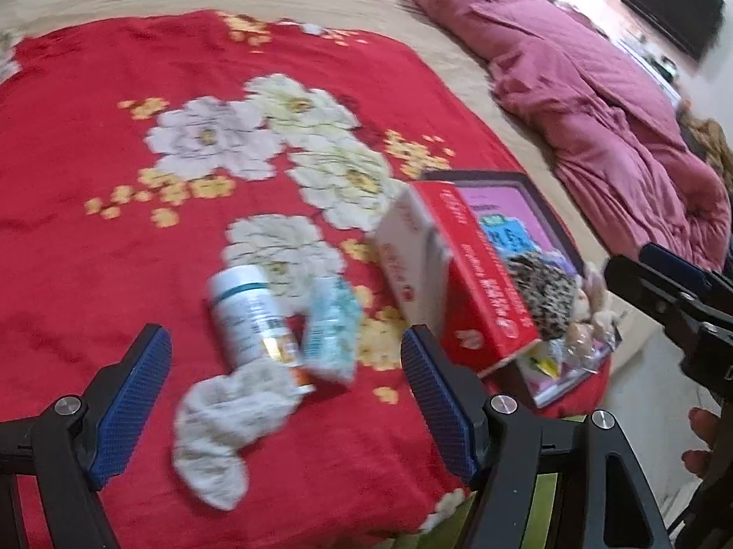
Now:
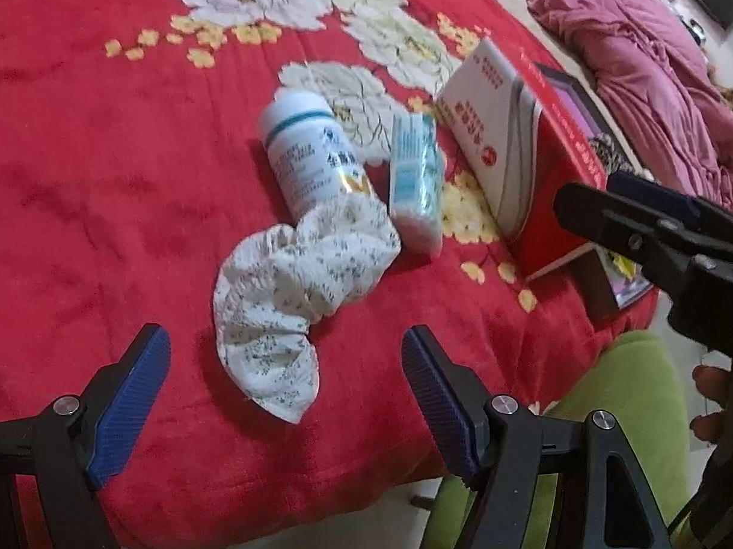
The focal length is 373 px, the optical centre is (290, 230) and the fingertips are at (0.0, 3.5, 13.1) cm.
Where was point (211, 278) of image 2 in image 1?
[173, 410]
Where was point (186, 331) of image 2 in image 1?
[156, 445]
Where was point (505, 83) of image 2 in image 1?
[420, 230]
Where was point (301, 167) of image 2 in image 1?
[235, 332]
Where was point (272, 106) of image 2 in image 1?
[216, 276]
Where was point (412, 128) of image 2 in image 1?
[322, 293]
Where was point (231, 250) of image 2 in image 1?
[186, 390]
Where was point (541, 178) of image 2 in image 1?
[448, 315]
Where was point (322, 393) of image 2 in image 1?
[251, 490]
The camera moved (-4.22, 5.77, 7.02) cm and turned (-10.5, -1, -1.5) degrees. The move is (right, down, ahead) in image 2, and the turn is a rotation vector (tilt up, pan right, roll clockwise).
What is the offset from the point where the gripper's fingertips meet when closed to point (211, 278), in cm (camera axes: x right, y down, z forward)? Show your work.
In image 1: (173, 410)
Lens distortion: too large to triangulate
Estimated depth: about 18.8 cm
Right of the camera = (x - centre x) * depth / focal length = (211 - 290) * 18.8 / 373 = -4.0 cm
Down from the camera = (y - centre y) * depth / focal length = (278 - 230) * 18.8 / 373 = 2.4 cm
From the fingertips = (right, down, depth) - fingertips = (-4.0, 2.4, 18.8) - (0.0, 3.5, 13.1) = (-4.0, -1.1, 5.7) cm
Is that point where the fingertips would close? no
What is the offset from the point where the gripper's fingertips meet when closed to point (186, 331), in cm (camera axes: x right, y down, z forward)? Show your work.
In image 1: (156, 445)
Lens distortion: too large to triangulate
Estimated depth: about 17.3 cm
Right of the camera: about -5.1 cm
Down from the camera: about 4.9 cm
From the fingertips = (right, down, depth) - fingertips = (-5.1, 4.9, 17.3) - (0.0, 3.5, 13.1) = (-5.1, 1.4, 4.2) cm
Is that point where the fingertips would close? no
